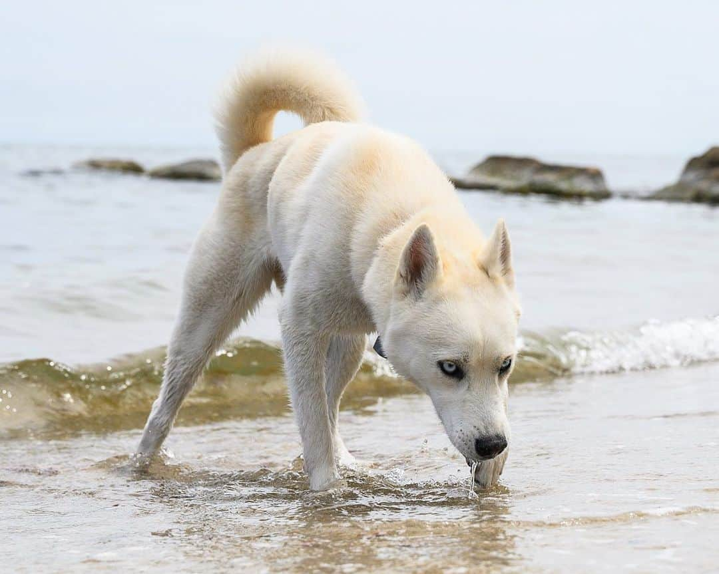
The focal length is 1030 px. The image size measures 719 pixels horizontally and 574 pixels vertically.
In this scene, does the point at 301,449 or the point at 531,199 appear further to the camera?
the point at 531,199

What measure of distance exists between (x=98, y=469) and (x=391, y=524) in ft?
6.75

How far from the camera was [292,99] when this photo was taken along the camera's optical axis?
17.2ft

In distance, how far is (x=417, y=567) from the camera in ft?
9.74

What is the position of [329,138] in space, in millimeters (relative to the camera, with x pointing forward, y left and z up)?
(4676, 134, 672)

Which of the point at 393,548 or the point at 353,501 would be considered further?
the point at 353,501

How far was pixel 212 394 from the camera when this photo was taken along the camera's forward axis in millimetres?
6977

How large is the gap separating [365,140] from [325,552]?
1900 millimetres

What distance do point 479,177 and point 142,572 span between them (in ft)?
94.6

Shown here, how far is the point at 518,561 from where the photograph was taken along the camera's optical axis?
2990 mm

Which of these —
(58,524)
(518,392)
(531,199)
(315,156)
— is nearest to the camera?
(58,524)

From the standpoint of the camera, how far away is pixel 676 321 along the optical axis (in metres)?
8.89

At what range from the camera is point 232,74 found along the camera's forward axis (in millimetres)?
5309

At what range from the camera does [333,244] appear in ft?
13.5

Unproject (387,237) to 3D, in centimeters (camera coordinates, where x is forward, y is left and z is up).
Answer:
(392, -11, 19)

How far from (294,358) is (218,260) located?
2.95ft

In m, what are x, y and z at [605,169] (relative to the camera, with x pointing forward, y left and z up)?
(60.41, -14.38, 6.89)

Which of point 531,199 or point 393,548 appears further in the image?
point 531,199

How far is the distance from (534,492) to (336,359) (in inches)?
61.9

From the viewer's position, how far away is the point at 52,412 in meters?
6.38

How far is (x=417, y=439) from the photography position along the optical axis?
5.57 metres

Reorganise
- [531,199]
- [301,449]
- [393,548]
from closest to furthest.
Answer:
[393,548], [301,449], [531,199]

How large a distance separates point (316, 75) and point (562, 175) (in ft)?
83.9
